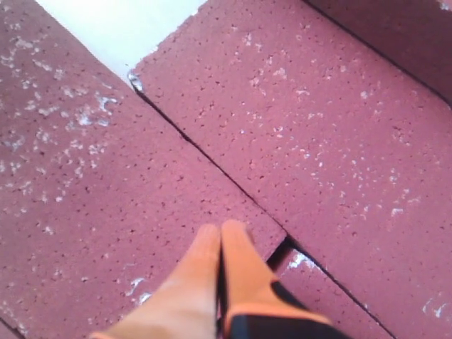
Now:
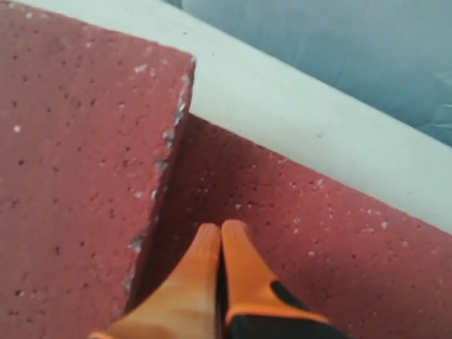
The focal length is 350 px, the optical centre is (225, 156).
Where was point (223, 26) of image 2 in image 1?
out of view
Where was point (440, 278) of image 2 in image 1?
out of view
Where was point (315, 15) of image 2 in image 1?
out of view
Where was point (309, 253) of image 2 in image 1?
out of view
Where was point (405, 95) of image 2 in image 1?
out of view
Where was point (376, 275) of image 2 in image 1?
out of view
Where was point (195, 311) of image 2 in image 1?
on the gripper
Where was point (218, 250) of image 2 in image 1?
on the gripper
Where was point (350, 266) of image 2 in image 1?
out of view
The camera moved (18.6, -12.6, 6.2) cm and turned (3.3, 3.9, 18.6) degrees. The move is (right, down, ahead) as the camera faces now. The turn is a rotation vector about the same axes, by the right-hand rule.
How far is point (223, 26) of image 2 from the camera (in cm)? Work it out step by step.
Match in image 1: out of view, so can't triangulate
Depth by eye ~ 24.7 cm
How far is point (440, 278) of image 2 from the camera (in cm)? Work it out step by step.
Match in image 1: out of view, so can't triangulate
Depth by eye ~ 17.1 cm
